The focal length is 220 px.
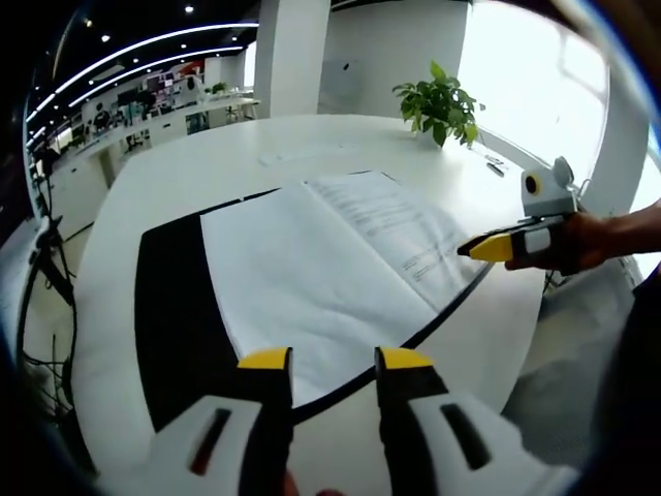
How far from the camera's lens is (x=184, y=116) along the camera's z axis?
1449 mm

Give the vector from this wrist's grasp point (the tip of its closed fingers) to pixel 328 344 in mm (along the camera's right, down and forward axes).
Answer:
(-7, 25, 61)

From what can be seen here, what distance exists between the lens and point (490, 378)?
0.498 feet

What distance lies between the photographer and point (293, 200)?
0.330 metres

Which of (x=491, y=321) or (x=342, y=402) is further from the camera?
(x=491, y=321)

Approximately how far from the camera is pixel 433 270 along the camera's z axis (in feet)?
0.811

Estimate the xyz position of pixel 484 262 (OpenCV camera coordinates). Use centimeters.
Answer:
(22.9, 2.2, 27.0)

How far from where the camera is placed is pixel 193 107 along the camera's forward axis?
180.4 cm

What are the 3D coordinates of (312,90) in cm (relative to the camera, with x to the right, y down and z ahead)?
(-28.0, -215.0, 239.1)

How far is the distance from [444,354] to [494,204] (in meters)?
0.480

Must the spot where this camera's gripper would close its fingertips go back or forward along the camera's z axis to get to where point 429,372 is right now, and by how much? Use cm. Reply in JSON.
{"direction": "back", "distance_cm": 4.0}

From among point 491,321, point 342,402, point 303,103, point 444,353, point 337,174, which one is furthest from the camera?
point 303,103

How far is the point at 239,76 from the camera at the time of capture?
15.450 feet

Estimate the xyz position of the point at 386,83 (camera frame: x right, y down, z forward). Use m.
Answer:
(0.704, -2.164, 2.188)

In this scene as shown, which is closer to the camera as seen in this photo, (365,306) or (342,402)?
(342,402)

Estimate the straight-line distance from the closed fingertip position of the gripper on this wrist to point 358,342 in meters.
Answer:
0.071

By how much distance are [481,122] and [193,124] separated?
464.2 centimetres

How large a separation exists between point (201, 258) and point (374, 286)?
20.8 centimetres

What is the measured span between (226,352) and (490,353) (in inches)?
10.59

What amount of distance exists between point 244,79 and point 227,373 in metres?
7.527

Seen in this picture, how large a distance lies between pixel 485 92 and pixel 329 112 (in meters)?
2.445

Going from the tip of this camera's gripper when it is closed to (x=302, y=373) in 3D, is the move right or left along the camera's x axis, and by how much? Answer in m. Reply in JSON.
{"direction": "left", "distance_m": 0.029}

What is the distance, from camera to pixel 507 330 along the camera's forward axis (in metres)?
0.194

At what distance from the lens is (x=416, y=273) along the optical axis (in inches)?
9.51

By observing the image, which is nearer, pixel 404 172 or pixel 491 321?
pixel 491 321

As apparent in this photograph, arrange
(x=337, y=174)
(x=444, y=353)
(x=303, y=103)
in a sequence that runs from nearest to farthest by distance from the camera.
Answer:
(x=444, y=353) → (x=337, y=174) → (x=303, y=103)

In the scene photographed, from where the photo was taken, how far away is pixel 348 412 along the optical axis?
5.38 inches
